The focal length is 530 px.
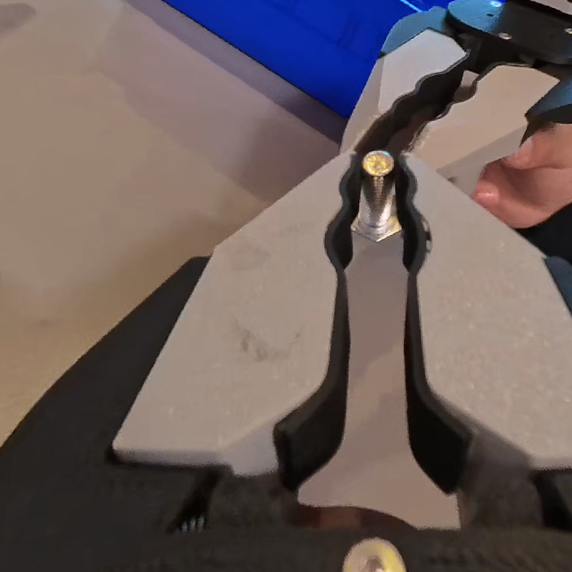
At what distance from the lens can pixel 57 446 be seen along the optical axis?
7.4 cm

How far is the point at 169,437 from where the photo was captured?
0.073 m

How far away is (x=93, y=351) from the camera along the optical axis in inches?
3.37

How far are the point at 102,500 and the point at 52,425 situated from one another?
0.046 feet

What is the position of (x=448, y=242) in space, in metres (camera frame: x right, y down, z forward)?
(0.031, -0.009, 0.095)

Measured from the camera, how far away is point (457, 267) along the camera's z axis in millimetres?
89

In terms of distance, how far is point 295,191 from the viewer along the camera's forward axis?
0.113 m

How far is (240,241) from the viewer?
3.99 inches

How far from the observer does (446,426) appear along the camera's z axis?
7.0 cm

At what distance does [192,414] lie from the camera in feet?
0.246

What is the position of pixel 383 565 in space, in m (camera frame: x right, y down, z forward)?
(0.010, 0.027, 0.056)

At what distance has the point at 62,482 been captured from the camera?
2.78 inches

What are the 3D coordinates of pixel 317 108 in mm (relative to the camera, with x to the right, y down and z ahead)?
(26, -135, 383)

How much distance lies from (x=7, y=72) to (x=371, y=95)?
0.218m
